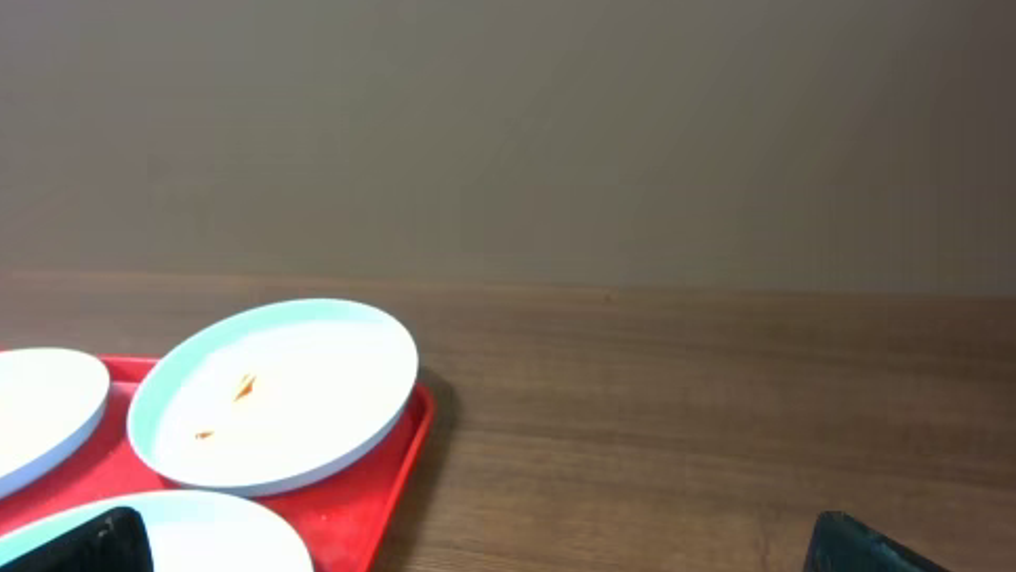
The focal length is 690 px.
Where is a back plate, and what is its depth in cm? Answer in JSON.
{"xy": [274, 394], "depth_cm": 45.2}
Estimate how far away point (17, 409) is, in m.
0.472
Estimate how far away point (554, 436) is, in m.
0.421
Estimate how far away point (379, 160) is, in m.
0.612
